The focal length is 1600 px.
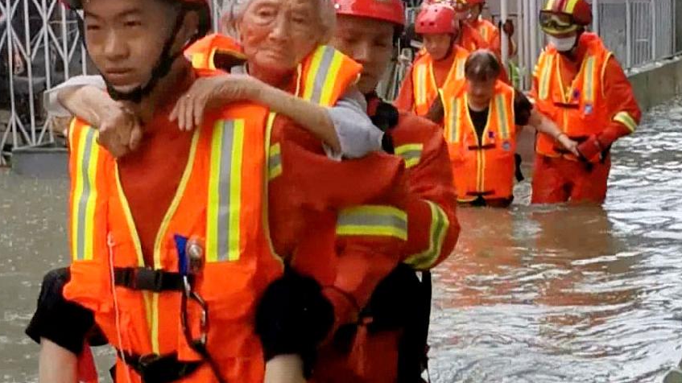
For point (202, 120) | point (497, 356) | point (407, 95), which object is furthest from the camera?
point (407, 95)

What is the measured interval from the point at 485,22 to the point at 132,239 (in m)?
10.2

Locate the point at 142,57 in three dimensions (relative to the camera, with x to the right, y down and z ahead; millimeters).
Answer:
(-371, -251, 3007)

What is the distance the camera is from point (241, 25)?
380 cm

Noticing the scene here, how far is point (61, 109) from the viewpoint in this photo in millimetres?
3319

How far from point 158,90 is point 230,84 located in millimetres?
147

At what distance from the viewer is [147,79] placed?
9.90 ft

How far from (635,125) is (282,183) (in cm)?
725

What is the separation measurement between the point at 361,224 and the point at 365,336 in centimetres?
80

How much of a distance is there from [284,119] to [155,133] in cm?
25

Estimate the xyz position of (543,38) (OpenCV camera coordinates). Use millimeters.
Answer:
(1847, -1396, 14555)

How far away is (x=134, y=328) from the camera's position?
10.0 ft

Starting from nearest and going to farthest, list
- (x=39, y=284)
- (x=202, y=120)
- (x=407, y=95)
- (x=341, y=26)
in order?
1. (x=202, y=120)
2. (x=341, y=26)
3. (x=39, y=284)
4. (x=407, y=95)

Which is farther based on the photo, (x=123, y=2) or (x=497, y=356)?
(x=497, y=356)

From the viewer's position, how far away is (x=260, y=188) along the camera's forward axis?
300 centimetres

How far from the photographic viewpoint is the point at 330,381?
3925 millimetres

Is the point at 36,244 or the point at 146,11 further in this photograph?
the point at 36,244

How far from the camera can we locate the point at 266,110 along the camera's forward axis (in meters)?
3.03

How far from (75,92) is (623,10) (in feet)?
65.7

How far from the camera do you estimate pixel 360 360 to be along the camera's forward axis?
3.91m

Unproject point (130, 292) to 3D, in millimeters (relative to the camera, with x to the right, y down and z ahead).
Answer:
(-398, 191, 3041)

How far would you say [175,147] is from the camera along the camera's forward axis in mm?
3015

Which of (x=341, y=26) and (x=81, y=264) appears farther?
(x=341, y=26)
